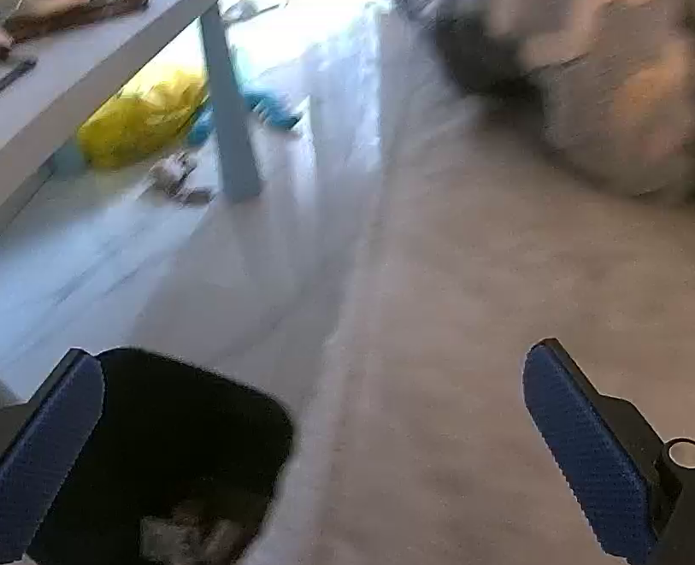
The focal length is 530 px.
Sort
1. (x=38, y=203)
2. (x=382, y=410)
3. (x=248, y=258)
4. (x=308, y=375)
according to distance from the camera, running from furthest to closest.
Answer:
1. (x=38, y=203)
2. (x=248, y=258)
3. (x=308, y=375)
4. (x=382, y=410)

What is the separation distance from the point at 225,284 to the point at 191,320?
0.300 feet

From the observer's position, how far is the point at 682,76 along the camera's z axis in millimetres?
265

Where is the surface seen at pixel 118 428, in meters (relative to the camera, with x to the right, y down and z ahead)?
(-0.231, 0.159, 0.494)

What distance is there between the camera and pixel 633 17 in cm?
25.1

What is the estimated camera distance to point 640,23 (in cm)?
25.1

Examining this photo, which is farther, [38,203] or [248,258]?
[38,203]

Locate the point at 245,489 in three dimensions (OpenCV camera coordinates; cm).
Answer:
(-12.2, 26.4, 61.8)

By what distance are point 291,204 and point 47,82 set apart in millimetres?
592

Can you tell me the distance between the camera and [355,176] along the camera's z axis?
1.066m

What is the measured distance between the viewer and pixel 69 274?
0.892 meters

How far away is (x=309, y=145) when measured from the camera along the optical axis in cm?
114.2

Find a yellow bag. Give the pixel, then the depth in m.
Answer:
[143,125], 1.078 m

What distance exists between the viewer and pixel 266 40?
157.1 centimetres

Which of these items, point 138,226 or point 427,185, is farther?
point 138,226

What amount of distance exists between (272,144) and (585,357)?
3.338 ft

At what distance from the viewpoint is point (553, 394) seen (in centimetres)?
9.9
